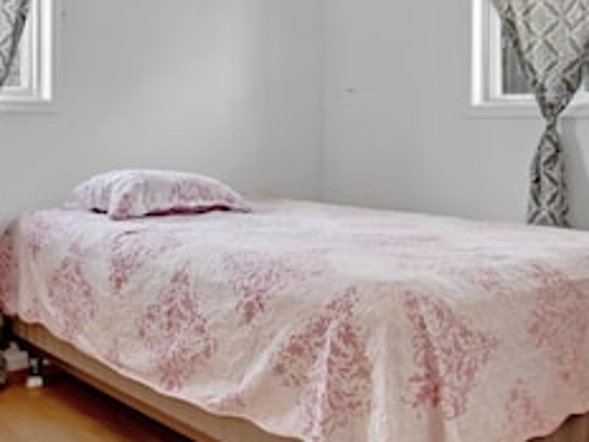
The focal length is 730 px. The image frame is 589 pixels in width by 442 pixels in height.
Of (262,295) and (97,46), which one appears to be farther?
(97,46)

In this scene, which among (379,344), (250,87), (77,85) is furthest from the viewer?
(250,87)

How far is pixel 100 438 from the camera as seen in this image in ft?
8.36

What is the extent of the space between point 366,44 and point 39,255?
231cm

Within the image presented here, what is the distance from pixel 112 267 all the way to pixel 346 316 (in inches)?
36.8

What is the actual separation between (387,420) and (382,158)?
8.62 feet

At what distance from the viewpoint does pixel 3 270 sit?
2927 mm

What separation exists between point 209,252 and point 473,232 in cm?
100

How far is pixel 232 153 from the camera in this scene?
3.97 metres

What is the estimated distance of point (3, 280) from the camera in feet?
9.60

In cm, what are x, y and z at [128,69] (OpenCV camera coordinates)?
(-80, -73, 341)

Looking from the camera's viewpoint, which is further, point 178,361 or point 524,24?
point 524,24

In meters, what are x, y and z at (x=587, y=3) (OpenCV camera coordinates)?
(1.19, -0.94, 3.40)

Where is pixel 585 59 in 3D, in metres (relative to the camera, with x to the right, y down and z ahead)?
(1.17, -0.70, 3.41)

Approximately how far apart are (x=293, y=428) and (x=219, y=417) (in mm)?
332

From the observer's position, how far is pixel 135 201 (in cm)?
282

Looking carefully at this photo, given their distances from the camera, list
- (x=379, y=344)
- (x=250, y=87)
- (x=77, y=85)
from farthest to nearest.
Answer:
1. (x=250, y=87)
2. (x=77, y=85)
3. (x=379, y=344)

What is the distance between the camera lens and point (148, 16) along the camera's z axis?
11.4 feet

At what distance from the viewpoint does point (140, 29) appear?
3442mm

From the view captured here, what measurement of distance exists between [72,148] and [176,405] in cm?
142

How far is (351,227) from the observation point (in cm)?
280

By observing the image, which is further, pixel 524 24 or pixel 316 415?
pixel 524 24

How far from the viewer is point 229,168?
3962mm
